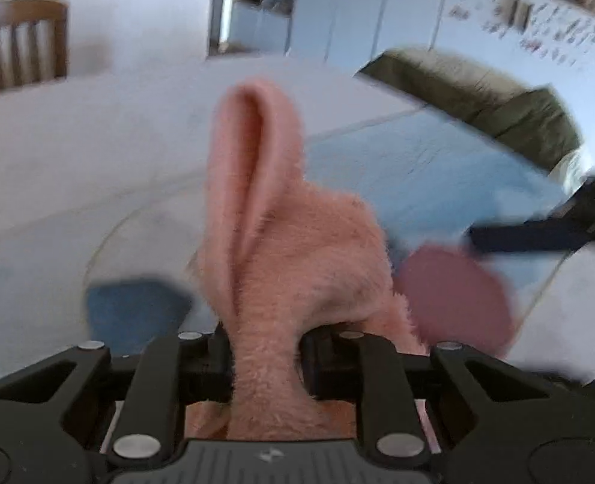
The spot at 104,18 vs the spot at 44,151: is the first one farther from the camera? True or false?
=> True.
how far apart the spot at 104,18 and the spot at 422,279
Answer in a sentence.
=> That's roughly 1.216 metres.
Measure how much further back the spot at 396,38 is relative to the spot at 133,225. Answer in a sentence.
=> The spot at 396,38 sits 1.663 metres further back.
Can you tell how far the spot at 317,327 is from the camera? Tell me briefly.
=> Depth: 0.112 metres.
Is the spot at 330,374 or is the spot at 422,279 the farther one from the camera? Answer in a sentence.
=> The spot at 422,279 lies farther out.
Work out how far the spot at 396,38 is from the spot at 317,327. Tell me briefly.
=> Around 2.183 metres.
